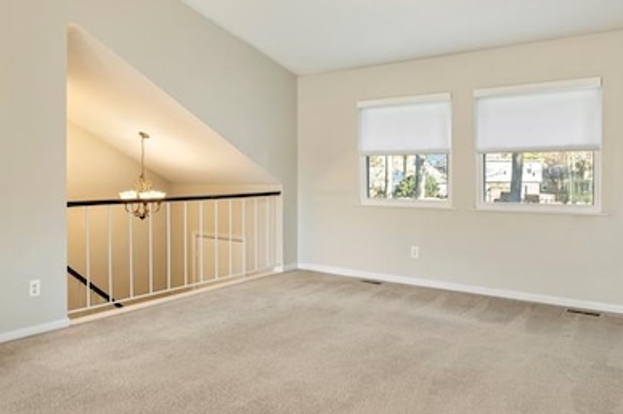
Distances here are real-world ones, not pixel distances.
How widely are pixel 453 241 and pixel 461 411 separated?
8.94 feet

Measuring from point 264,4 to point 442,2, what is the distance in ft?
4.97

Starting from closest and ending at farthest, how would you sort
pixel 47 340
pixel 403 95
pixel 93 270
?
pixel 47 340 → pixel 403 95 → pixel 93 270

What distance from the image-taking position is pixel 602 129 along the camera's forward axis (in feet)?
14.3

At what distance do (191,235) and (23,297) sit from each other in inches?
156

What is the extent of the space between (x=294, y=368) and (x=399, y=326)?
1165 millimetres

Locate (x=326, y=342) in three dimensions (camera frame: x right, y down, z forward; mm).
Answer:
(92, 909, 3554)

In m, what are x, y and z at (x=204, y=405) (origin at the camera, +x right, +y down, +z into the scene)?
(-0.53, 0.97, 2.56)

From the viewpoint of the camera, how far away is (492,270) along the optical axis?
496 centimetres

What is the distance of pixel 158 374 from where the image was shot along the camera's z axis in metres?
2.92

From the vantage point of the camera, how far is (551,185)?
15.4 feet

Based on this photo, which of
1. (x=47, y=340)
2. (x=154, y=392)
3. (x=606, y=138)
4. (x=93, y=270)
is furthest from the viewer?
(x=93, y=270)

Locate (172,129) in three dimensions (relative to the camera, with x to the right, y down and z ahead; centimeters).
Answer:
(-145, -81, 521)

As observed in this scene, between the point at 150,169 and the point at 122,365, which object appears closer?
the point at 122,365

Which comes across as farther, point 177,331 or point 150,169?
point 150,169

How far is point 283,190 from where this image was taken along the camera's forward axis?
5.92 meters

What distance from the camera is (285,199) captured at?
5.95 meters

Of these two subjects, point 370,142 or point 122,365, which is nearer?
point 122,365

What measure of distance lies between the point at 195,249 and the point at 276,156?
1987 millimetres

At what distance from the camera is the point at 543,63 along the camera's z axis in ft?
15.0

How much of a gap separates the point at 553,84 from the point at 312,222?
286cm

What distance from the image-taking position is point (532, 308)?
452 centimetres

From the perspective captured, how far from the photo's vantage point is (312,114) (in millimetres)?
5978
